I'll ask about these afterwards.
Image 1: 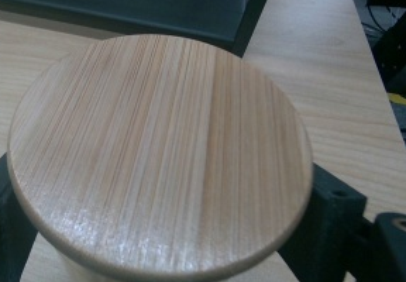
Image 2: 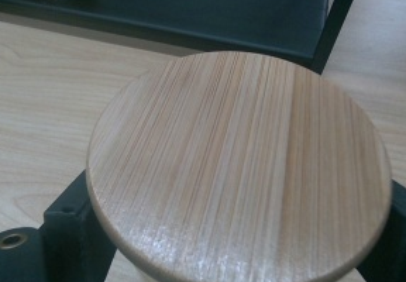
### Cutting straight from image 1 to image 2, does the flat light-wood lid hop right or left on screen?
Right

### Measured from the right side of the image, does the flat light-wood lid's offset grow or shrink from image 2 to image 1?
Grow

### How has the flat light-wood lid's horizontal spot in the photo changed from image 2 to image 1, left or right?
Left

